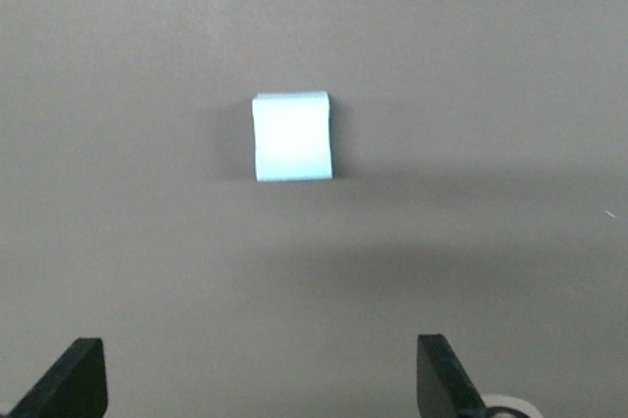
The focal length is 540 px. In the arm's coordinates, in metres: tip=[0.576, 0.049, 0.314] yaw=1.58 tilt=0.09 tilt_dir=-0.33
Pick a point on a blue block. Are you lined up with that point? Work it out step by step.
Blue block: pixel (290, 122)
Spot straight below the gripper: (296, 177)
Gap right in the image ≈ -0.002 m
Gap up in the image ≈ 0.054 m
Image right, in the arm's axes = (cos(yaw), sin(yaw)) = (cos(1.58), sin(1.58)) = (-0.009, 1.000)
Image up, in the arm's axes = (-sin(yaw), cos(yaw)) = (-1.000, -0.009)
Move = gap right × image right + gap up × image up = -0.002 × (-0.009, 1.000) + 0.054 × (-1.000, -0.009) = (-0.054, -0.002) m
Target = tip + move = (0.576, 0.049) + (-0.054, -0.002) = (0.522, 0.047) m
Length of the move = √((-0.054)² + (-0.002)²) = 0.054 m
Lined up (within 0.02 m)? 0.054 ≥ 0.02, so no
